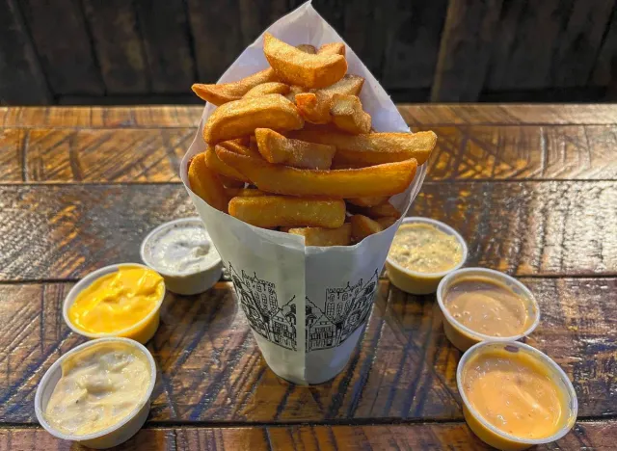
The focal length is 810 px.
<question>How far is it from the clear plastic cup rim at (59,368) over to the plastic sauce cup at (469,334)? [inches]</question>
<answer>9.1 inches.</answer>
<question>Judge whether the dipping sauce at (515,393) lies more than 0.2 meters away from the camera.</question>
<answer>Yes.</answer>
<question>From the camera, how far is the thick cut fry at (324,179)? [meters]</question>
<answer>0.393 meters.</answer>
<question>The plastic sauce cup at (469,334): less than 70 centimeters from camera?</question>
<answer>Yes.</answer>
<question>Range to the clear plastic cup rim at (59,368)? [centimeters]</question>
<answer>44.7 centimeters.</answer>
